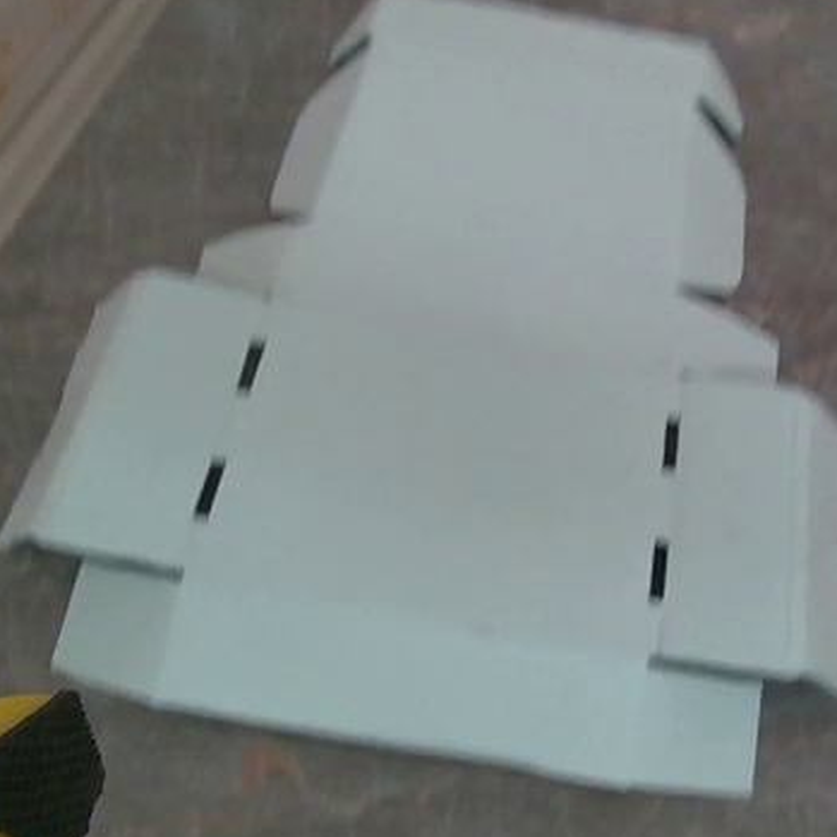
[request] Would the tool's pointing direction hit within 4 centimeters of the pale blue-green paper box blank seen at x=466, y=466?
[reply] no
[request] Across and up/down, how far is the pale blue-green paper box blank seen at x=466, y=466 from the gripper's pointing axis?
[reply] 2.8 centimeters to the left, 8.5 centimeters down
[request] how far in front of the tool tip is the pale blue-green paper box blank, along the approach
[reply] 20.0 centimeters
